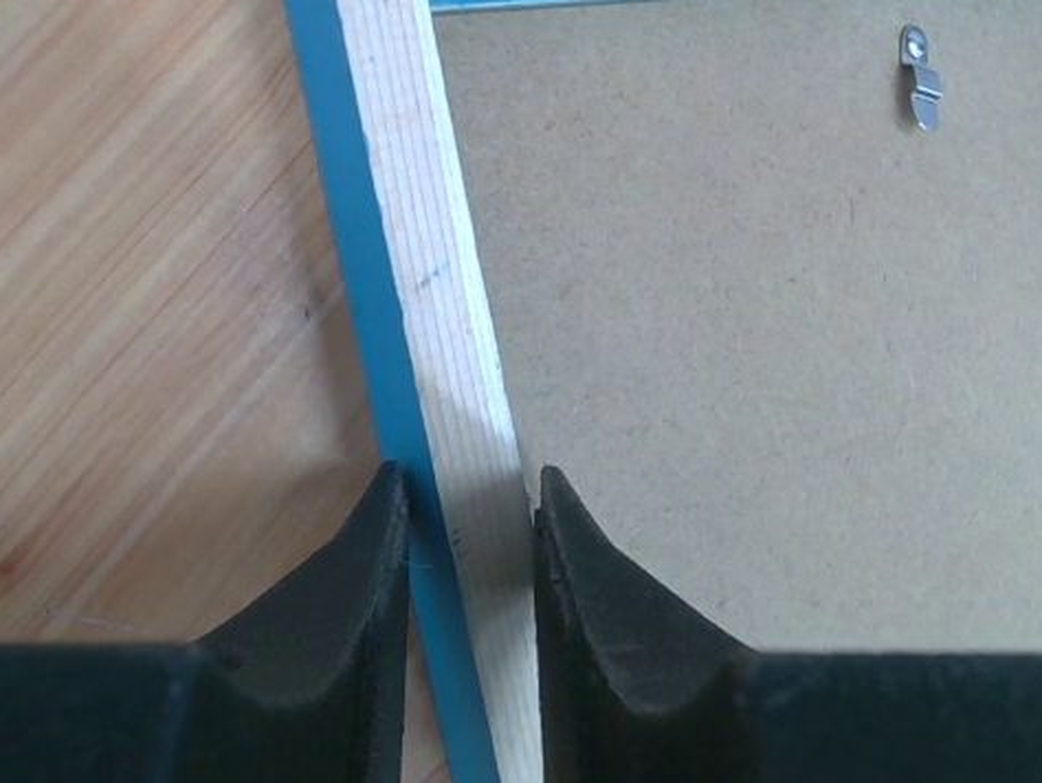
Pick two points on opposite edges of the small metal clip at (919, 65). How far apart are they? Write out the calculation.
Physical size ≈ 2.2 cm
Edges: (911, 24), (933, 128)
Apparent size = √((933 − 911)² + (128 − 24)²) = 106 px
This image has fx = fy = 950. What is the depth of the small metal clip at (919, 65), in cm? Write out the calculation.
Distance from the camera = focal length × physical size / apparent size = 950 × 2.2 / 106 = 19.7 cm
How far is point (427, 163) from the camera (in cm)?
13.8
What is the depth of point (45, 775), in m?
0.032
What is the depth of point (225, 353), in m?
0.141
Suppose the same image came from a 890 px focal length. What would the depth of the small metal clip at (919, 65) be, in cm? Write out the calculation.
Distance from the camera = focal length × physical size / apparent size = 890 × 2.2 / 106 = 18.5 cm
